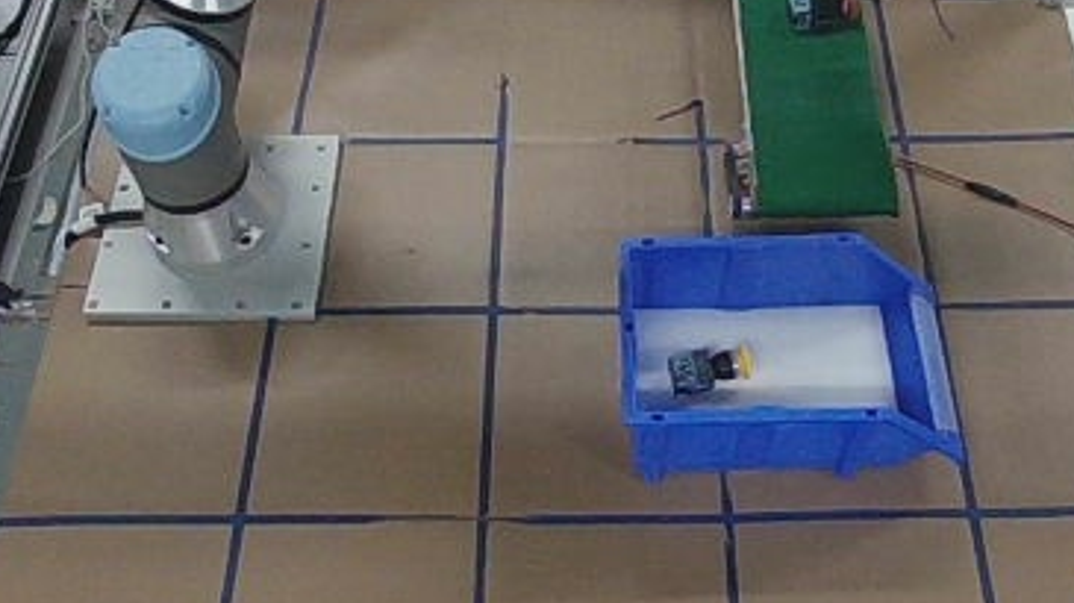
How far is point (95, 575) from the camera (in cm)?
103.6
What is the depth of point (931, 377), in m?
1.067
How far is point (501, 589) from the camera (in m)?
1.027
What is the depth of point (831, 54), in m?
1.270
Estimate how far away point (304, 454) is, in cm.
109.7
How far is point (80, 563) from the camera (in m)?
1.040
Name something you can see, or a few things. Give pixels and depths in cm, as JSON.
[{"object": "yellow mushroom push button", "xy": [692, 372], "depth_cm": 107.9}, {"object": "red black wire pair", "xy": [984, 192], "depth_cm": 125.1}]
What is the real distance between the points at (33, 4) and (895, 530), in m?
2.181
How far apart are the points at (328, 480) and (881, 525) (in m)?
0.547
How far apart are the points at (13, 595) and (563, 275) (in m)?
0.630
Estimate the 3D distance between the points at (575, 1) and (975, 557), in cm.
85.0
